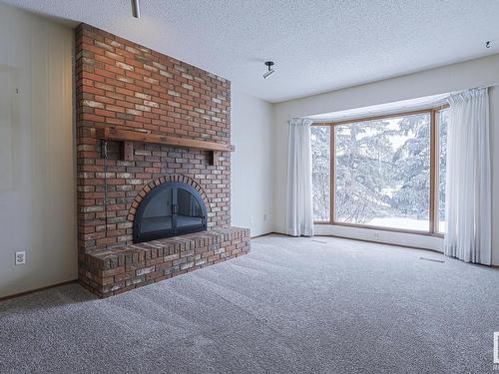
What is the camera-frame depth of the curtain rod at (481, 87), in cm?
343.6
